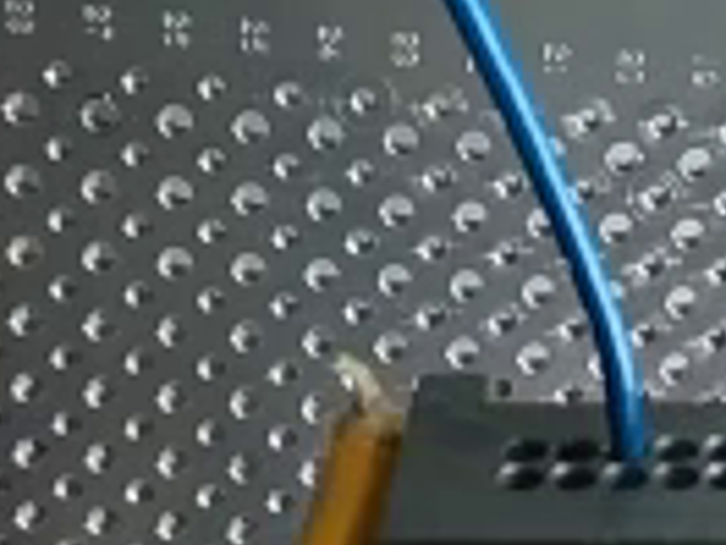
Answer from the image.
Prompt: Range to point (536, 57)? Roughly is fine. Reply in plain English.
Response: Close to 17 in.

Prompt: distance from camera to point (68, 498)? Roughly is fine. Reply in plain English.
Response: I'd estimate 20 in.

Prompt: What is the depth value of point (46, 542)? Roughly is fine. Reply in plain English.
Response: Looks like 20 in.

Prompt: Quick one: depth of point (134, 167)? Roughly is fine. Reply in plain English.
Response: That's 18 in.

